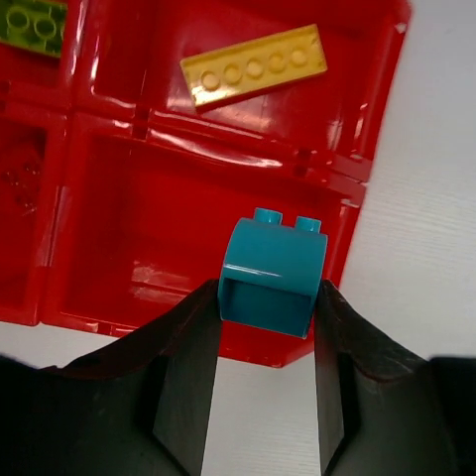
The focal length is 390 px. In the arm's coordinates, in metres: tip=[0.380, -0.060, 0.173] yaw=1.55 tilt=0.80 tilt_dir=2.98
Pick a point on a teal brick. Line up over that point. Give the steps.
Teal brick: pixel (274, 263)
Going straight down, the gripper lands at: (264, 288)
Gap right in the image ≈ 0.002 m
Gap up in the image ≈ 0.012 m
Image right, in the arm's axes = (cos(yaw), sin(yaw)) = (cos(1.55), sin(1.55)) = (0.021, 1.000)
Image up, in the arm's axes = (-sin(yaw), cos(yaw)) = (-1.000, 0.021)
Move = gap right × image right + gap up × image up = 0.002 × (0.021, 1.000) + 0.012 × (-1.000, 0.021) = (-0.012, 0.002) m
New position = tip + move = (0.380, -0.060) + (-0.012, 0.002) = (0.368, -0.058) m
Length of the move = √((-0.012)² + 0.002²) = 0.012 m
Lined up before moving (within 0.02 m)? 0.012 < 0.02, so yes
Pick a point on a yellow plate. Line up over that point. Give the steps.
Yellow plate: pixel (255, 66)
Going straight down, the gripper lands at: (264, 288)
Gap right in the image ≈ 0.007 m (as if seen from straight overhead; perspective puts the point's pixel left of the landing spot)
Gap up in the image ≈ 0.126 m
Image right, in the arm's axes = (cos(yaw), sin(yaw)) = (cos(1.55), sin(1.55)) = (0.021, 1.000)
Image up, in the arm's axes = (-sin(yaw), cos(yaw)) = (-1.000, 0.021)
Move = gap right × image right + gap up × image up = 0.007 × (0.021, 1.000) + 0.126 × (-1.000, 0.021) = (-0.126, 0.010) m
New position = tip + move = (0.380, -0.060) + (-0.126, 0.010) = (0.254, -0.050) m
Length of the move = √((-0.126)² + 0.010²) = 0.126 m
Lined up before moving (within 0.02 m)? 0.126 ≥ 0.02, so no
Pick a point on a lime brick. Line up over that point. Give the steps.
Lime brick: pixel (26, 21)
Going straight down, the gripper lands at: (264, 288)
Gap right in the image ≈ -0.134 m
Gap up in the image ≈ 0.143 m
Image right, in the arm's axes = (cos(yaw), sin(yaw)) = (cos(1.55), sin(1.55)) = (0.021, 1.000)
Image up, in the arm's axes = (-sin(yaw), cos(yaw)) = (-1.000, 0.021)
Move = gap right × image right + gap up × image up = -0.134 × (0.021, 1.000) + 0.143 × (-1.000, 0.021) = (-0.146, -0.131) m
New position = tip + move = (0.380, -0.060) + (-0.146, -0.131) = (0.234, -0.191) m
Length of the move = √((-0.146)² + (-0.131)²) = 0.196 m
Lined up before moving (within 0.02 m)? 0.196 ≥ 0.02, so no
